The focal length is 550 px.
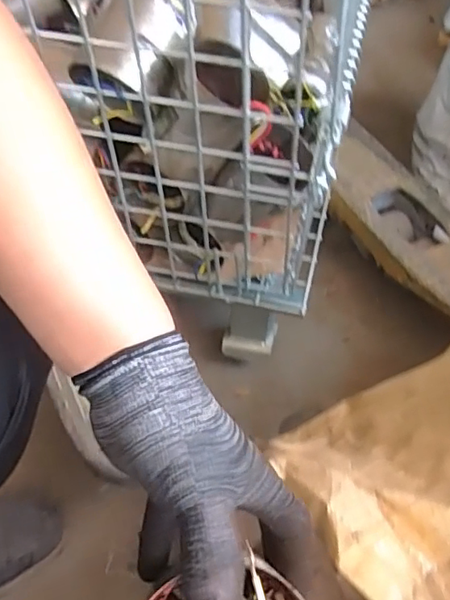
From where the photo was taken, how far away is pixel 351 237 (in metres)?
0.943

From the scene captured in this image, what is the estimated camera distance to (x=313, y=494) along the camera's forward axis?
14.85 inches

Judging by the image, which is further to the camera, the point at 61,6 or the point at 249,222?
the point at 61,6

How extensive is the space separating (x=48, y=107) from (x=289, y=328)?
61.4cm

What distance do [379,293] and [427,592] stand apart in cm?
62.0

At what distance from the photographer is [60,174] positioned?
0.972 feet

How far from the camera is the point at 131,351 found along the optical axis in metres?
0.287

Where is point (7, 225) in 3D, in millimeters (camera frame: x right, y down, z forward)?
(-103, -36, 285)

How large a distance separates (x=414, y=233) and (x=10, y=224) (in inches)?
31.13

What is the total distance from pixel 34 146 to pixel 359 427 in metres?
0.391

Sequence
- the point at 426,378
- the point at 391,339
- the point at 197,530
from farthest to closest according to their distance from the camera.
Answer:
the point at 391,339 > the point at 426,378 > the point at 197,530

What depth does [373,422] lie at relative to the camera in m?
0.524

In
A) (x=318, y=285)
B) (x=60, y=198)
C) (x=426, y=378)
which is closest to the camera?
(x=60, y=198)

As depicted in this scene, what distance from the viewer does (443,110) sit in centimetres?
95.0

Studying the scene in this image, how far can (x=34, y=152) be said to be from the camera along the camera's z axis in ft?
0.955

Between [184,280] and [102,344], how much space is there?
47.3cm

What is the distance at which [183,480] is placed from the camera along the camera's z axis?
0.259 m

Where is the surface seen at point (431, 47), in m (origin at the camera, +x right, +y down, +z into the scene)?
(0.624, -0.756, 1.610)

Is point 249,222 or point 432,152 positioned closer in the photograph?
point 249,222

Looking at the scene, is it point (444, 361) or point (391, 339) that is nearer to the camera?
point (444, 361)

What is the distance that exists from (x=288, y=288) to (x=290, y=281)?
0.012 metres

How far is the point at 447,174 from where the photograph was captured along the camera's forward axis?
964 mm

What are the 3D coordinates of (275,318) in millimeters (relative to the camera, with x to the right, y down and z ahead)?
(81, 29, 855)
